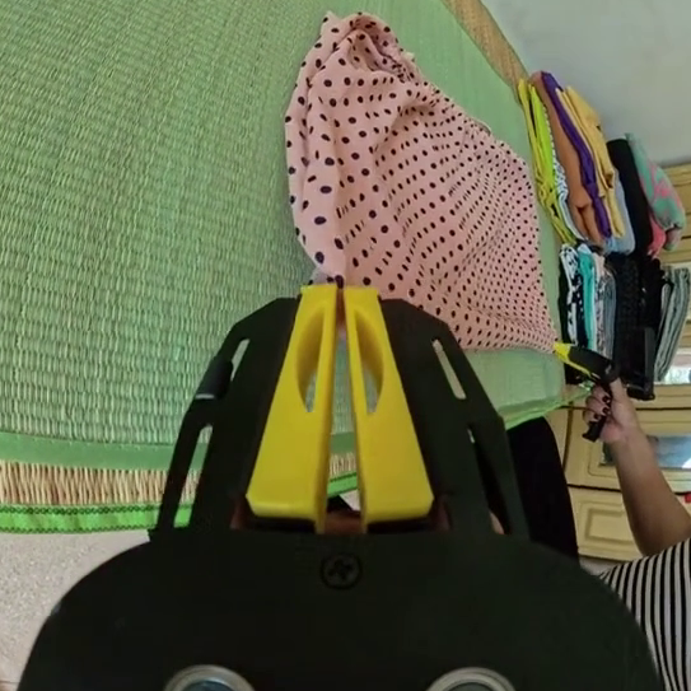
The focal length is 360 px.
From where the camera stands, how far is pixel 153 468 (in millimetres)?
177

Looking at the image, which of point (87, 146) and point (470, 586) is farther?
point (87, 146)

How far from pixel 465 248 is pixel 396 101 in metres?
0.182

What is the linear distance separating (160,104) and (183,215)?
0.076 meters

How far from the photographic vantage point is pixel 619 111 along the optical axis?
36.18 inches

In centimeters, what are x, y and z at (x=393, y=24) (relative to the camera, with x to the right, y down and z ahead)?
(6.5, -40.9, 34.0)

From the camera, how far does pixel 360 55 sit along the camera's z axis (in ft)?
0.898

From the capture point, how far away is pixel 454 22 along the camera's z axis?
18.56 inches

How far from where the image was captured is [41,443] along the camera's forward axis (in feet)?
0.448

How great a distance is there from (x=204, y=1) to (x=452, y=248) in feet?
1.102

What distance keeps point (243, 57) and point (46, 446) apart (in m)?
0.287

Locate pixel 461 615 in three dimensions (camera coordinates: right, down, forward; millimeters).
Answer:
(18, 42, 45)

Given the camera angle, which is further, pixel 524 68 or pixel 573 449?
pixel 573 449

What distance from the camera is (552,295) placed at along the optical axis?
752 millimetres

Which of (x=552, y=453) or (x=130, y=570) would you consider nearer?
(x=130, y=570)

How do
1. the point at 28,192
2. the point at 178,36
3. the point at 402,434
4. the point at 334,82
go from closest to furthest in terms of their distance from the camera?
the point at 402,434, the point at 28,192, the point at 178,36, the point at 334,82

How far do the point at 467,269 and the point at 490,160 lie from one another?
209 millimetres

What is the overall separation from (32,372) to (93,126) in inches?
5.40

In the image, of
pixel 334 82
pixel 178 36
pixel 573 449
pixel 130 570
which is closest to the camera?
pixel 130 570

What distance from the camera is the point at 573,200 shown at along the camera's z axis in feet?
2.284

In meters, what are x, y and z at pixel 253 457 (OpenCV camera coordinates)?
(-0.019, 0.024, 0.074)

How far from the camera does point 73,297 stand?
0.490 feet

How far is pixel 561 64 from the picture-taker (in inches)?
30.27
